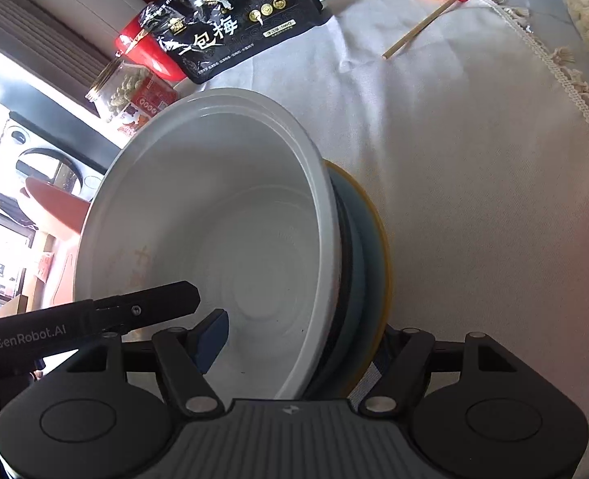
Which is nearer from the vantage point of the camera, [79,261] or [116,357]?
[116,357]

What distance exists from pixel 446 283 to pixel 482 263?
0.026m

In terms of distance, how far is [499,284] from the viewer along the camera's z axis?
0.145 m

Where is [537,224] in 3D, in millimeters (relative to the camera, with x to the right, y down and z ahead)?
(148, -9, 141)

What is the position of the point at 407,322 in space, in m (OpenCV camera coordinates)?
(0.067, 0.049, 0.167)

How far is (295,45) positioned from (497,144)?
30.0cm

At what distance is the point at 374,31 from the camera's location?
0.919ft

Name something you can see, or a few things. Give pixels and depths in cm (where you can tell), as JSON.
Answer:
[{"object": "plate", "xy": [373, 262]}, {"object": "bowl", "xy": [222, 229], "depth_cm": 15.1}]

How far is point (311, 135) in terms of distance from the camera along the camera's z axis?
26.4 centimetres

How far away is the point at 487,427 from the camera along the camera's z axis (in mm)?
41

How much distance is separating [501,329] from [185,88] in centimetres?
57.0

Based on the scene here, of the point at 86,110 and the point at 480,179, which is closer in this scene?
the point at 480,179

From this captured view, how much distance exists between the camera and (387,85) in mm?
240

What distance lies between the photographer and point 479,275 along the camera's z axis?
0.153 meters

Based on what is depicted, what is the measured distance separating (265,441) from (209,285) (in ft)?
0.384

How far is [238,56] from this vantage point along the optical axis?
394mm

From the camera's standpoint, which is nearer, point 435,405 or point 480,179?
point 435,405

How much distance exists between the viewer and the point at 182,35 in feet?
1.192
